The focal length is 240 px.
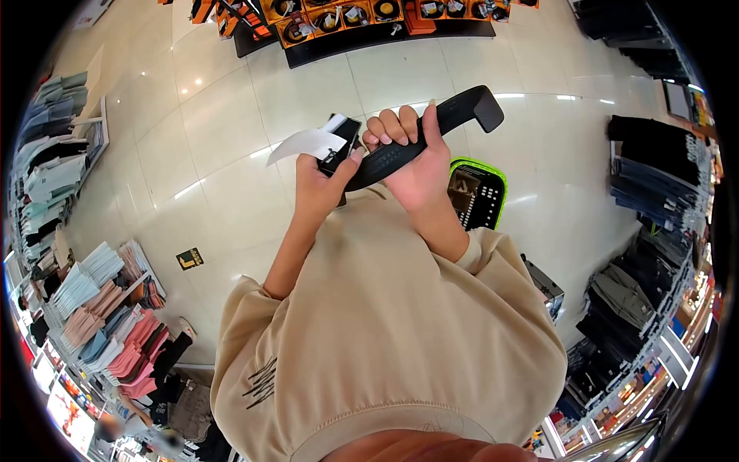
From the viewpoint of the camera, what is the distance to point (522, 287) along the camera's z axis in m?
0.274

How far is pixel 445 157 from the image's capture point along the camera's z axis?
0.854ft

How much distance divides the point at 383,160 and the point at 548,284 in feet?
5.620

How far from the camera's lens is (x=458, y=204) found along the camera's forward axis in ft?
4.633

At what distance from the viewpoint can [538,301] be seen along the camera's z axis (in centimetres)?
25.1

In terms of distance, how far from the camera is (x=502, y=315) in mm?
233

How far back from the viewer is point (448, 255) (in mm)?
352

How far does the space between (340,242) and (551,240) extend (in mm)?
2456

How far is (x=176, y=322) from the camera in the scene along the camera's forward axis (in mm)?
1819

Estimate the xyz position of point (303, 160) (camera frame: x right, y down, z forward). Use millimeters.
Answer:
(-76, -93, 273)

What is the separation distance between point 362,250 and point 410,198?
0.354 ft

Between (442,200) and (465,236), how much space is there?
10.4cm

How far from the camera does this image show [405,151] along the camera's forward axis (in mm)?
264

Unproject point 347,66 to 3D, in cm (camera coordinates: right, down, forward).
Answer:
(-10.8, -98.6, 112.3)

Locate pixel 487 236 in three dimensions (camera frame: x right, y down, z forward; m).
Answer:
(0.220, -0.001, 0.392)

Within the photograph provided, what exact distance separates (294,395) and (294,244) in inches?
7.77

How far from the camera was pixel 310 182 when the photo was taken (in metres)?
0.275
